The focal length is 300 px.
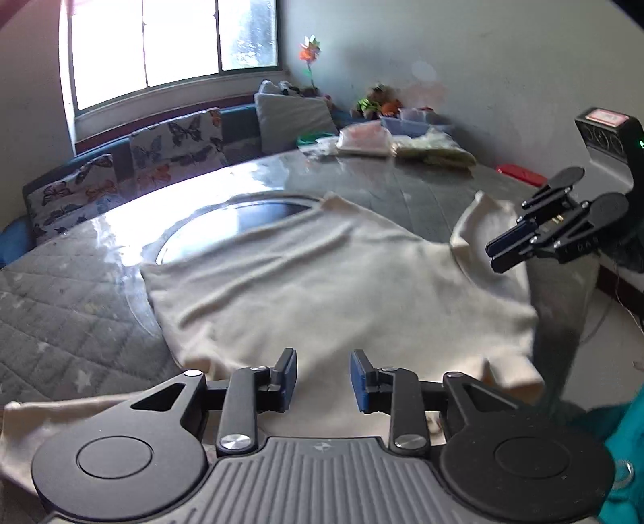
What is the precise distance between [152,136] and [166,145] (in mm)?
110

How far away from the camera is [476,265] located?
28.7cm

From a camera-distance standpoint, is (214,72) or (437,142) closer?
(437,142)

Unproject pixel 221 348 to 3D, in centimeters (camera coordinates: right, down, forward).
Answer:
(-7.7, 4.8, 21.5)

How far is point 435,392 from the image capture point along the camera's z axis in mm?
89

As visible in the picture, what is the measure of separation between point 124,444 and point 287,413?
5.27 inches

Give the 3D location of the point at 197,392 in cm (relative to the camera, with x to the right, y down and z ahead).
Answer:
(-3.8, 3.2, 8.1)

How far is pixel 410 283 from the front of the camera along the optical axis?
0.890ft

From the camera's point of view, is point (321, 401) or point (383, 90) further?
point (383, 90)

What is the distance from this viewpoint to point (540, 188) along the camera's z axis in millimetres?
253

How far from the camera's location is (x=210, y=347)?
21.0 cm

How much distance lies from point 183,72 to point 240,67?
587 mm

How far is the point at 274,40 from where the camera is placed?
233.8 cm

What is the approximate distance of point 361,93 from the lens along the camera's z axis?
204.0cm

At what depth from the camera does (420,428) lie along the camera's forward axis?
6.6cm

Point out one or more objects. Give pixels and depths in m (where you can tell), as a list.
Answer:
- cream shirt [322,282]: 0.282 m
- grey quilted table [73,306]: 0.264 m
- window [161,44]
- round dark inset [242,226]: 0.392 m

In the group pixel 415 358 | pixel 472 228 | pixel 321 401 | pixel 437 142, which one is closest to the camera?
pixel 321 401

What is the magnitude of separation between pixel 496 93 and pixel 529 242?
1.74 metres
